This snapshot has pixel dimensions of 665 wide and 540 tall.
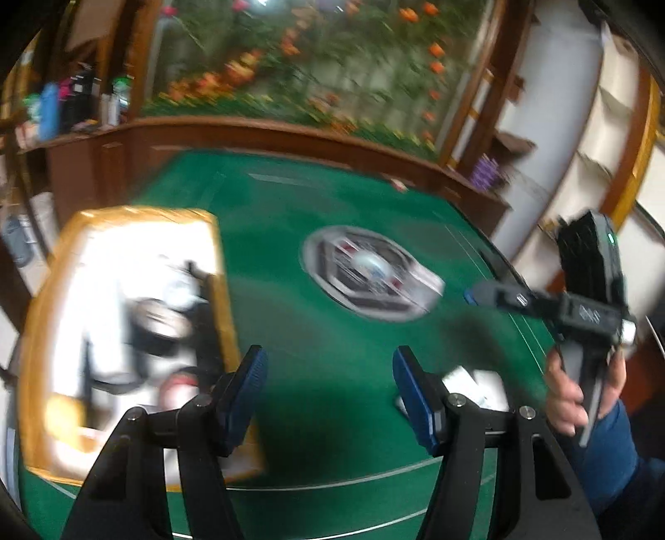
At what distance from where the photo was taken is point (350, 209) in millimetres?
475

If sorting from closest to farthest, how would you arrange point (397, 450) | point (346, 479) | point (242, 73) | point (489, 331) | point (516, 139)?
point (346, 479)
point (397, 450)
point (489, 331)
point (242, 73)
point (516, 139)

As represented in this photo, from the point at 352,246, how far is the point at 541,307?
0.291 m

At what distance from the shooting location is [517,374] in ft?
0.890

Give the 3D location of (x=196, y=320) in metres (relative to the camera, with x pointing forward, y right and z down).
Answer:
(0.180, -0.105, 0.032)

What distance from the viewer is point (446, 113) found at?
1143mm

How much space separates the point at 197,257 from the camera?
0.779ft

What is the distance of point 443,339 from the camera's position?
28.3cm

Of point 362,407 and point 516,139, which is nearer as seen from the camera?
point 362,407

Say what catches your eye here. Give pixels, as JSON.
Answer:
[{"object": "tape roll", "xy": [158, 320]}, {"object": "yellow-rimmed tray", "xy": [220, 266]}]

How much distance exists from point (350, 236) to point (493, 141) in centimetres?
154.1

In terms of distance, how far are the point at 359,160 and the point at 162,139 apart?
1047 mm

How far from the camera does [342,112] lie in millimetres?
1095

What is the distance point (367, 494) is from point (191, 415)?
15.4 centimetres

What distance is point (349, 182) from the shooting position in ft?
1.956

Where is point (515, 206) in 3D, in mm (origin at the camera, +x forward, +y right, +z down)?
(1373, 1274, -507)

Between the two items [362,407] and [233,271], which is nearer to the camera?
[362,407]

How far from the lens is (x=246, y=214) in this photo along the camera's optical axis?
0.367 meters
